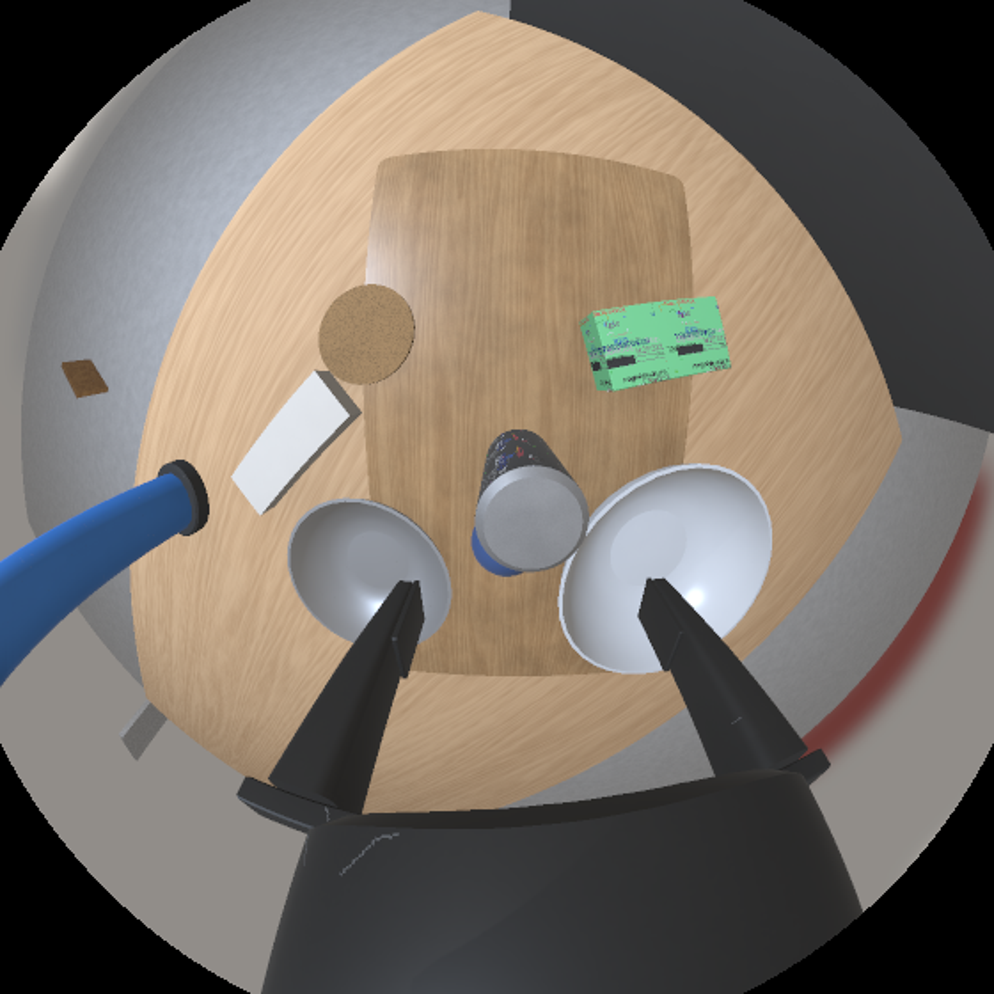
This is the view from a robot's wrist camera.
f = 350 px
Operator: need to line up on the coaster located at (x=366, y=334), how much each way
No need to be exact.
Robot: Left by 121 mm, then up by 108 mm
Operator: need to line up on the box located at (x=654, y=341), how much each way
No need to be exact.
Robot: Right by 94 mm, then up by 100 mm
Operator: need to line up on the block located at (x=295, y=439), how much each way
No need to be exact.
Robot: Left by 182 mm, then up by 28 mm
Operator: Give the along-axis distance from the fingertip plane to the bowl located at (x=671, y=542). No need to be exact.
Robot: 180 mm
Operator: How far in the gripper's pointing direction does the coaster located at (x=366, y=334) lie beyond the fingertips? No need to be exact.
Robot: 182 mm
